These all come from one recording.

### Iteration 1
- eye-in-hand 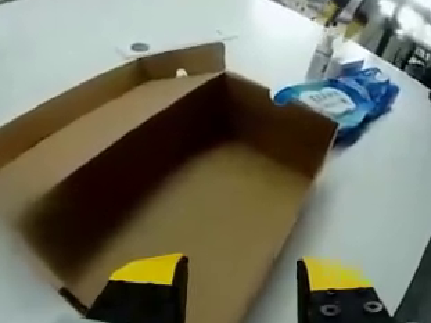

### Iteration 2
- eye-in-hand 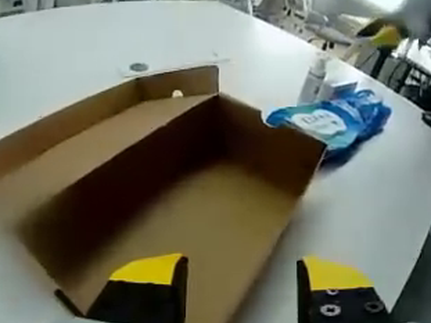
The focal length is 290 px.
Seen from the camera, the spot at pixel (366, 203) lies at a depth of 39cm.
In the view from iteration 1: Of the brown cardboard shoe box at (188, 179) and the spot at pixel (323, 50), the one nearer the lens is the brown cardboard shoe box at (188, 179).
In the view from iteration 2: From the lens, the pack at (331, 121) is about 47cm away.
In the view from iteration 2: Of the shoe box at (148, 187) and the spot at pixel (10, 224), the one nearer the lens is the spot at pixel (10, 224).
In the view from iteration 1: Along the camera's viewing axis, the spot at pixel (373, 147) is 43cm out.
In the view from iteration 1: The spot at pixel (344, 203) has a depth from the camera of 34cm.
